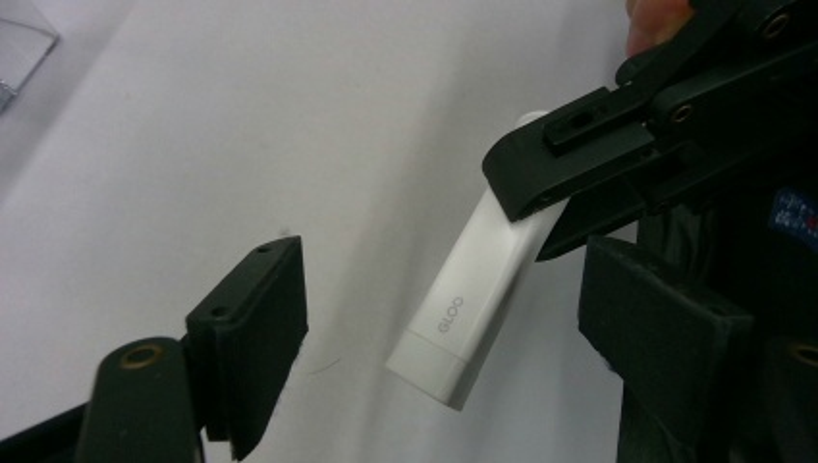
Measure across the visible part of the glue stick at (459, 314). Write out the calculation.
Real size ~ 5.0 cm
Edges: (421, 390), (507, 219)
Size in the image = sqrt((507 - 421)**2 + (390 - 219)**2) = 191 px
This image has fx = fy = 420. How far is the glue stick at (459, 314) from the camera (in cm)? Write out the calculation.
Distance = focal length * real size / size in the image = 420 * 5.0 / 191 = 11.0 cm
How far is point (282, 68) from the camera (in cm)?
22.5
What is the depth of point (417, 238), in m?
0.19
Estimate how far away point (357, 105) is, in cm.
21.9
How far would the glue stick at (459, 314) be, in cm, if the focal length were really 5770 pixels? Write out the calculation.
Distance = focal length * real size / size in the image = 5770 * 5.0 / 191 = 151.0 cm
